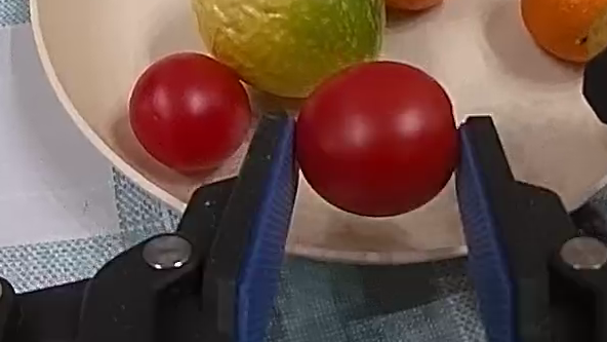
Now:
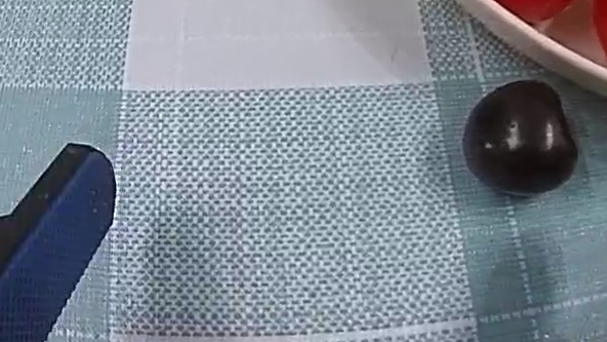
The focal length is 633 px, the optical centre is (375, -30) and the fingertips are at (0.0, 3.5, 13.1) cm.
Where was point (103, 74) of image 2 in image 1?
out of view
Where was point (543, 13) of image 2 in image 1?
[204, 166]
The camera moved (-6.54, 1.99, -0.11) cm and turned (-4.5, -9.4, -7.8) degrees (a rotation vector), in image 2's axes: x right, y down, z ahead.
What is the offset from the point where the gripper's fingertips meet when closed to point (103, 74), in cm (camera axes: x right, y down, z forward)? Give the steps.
In image 1: out of view, so can't triangulate
Depth ≈ 15.1 cm
Right of the camera ≈ -7.0 cm
Down from the camera ≈ 2.7 cm
From the fingertips = (right, down, depth) - fingertips = (-7.0, 2.7, 15.1) - (0.0, 3.5, 13.1) = (-7.0, -0.8, 2.0) cm
Between the fingers? no
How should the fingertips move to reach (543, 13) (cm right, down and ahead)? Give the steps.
In image 1: (204, 166)
Lens distortion: large, but it has little effect on this depth
Without the rotation = (204, 166) rotated by (4.5, 9.4, 7.8) degrees = (293, 91)
Parallax in x = 293 - 543 = -250 px
Pixels from centre = 293 - 375 = -82 px
Depth = (focal length * move right - pixels from centre * move ahead) / parallax = (633 * (-6.54) - (-82) * (-0.11)) / (-250) = (-4139.82 - 9.02) / (-250) = -4148.84 / (-250) = 16.6 cm
Right of the camera ≈ 4.6 cm
Down from the camera ≈ 1.2 cm
From the fingertips = (right, down, depth) - fingertips = (4.6, 1.2, 16.6) - (0.0, 3.5, 13.1) = (4.6, -2.3, 3.5) cm
Between the fingers? no
